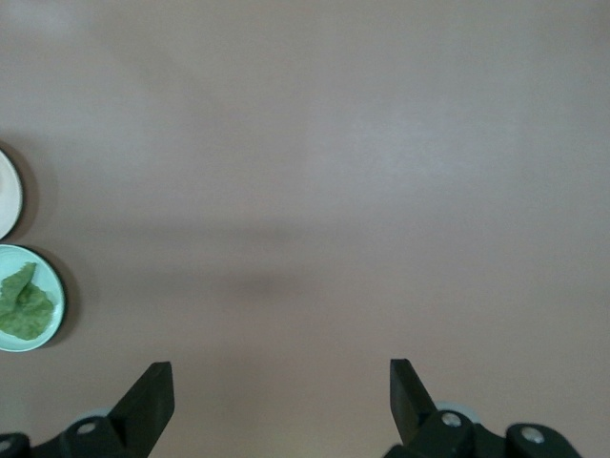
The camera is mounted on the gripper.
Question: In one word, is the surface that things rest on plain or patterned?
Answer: Plain

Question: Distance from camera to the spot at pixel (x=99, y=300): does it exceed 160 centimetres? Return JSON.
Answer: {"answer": false}

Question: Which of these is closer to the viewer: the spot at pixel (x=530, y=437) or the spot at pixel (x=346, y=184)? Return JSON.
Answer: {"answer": "spot at pixel (x=530, y=437)"}

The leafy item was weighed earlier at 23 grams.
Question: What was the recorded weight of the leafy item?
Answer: 23 grams

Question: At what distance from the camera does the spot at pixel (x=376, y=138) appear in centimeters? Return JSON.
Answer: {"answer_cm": 59.3}

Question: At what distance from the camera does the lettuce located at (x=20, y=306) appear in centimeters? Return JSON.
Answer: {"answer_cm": 66.4}

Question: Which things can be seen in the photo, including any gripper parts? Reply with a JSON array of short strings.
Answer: ["white round dish", "pale green plate", "green leaf", "black gripper fingers"]

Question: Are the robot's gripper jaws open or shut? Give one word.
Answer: Open

